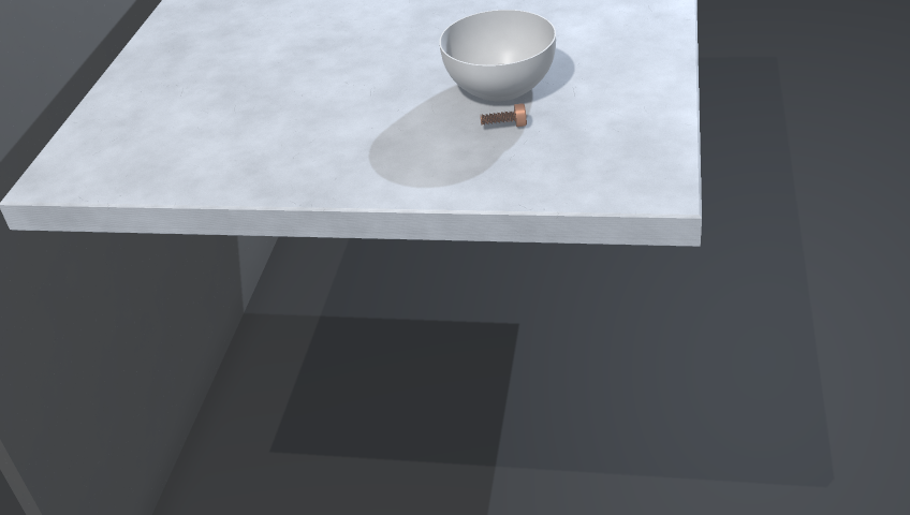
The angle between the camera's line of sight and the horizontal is 39°.
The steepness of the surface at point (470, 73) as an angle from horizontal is 85°.
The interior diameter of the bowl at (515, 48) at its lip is 3.9in.
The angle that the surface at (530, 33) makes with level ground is 75°.
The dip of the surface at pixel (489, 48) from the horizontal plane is 56°.
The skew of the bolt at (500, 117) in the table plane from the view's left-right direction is 4°.
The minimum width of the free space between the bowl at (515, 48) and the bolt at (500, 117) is 0.6in.
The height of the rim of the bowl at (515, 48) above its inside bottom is 1.7in.
